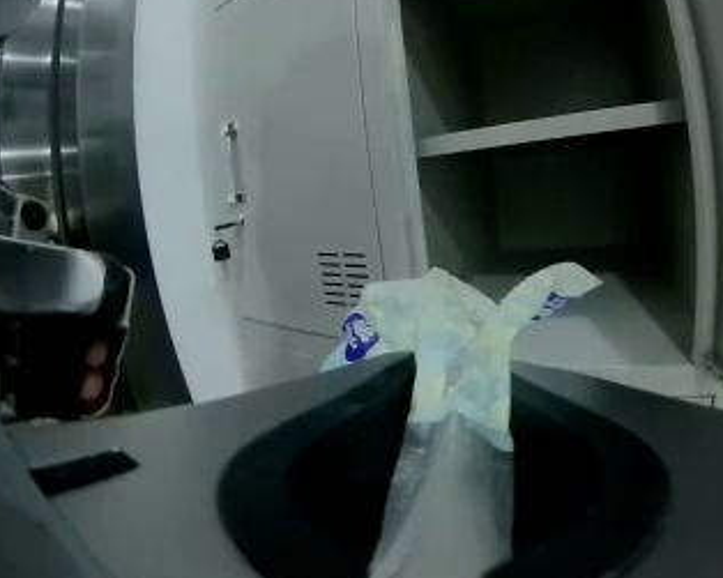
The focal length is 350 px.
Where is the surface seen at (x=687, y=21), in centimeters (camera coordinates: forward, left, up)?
(11.8, -21.2, 16.8)

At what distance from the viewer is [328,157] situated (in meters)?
0.346

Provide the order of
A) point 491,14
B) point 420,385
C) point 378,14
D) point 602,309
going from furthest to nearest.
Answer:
point 491,14
point 602,309
point 378,14
point 420,385

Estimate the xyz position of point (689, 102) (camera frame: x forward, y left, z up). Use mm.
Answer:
(142, -216, 114)

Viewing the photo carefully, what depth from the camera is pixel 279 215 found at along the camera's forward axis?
0.420m

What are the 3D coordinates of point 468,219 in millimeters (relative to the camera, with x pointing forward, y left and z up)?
(498, -158, 100)

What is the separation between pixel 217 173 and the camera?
0.484 m

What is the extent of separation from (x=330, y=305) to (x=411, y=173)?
179 millimetres

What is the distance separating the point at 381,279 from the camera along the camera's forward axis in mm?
353

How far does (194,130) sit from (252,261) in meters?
0.225

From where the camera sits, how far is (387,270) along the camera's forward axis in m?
0.345

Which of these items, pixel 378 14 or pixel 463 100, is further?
pixel 463 100

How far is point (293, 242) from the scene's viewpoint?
418 millimetres

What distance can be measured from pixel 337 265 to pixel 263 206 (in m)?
0.133

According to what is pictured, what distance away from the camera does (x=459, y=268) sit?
469 mm

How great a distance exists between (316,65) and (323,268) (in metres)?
0.219

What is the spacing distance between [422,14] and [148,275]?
50.3 centimetres

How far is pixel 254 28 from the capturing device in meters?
0.363

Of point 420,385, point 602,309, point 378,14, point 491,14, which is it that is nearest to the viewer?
point 420,385

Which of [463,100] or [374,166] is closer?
[374,166]

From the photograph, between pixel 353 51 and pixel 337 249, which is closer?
pixel 353 51

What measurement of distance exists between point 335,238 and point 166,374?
0.326 meters

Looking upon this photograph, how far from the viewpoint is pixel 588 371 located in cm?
25.9
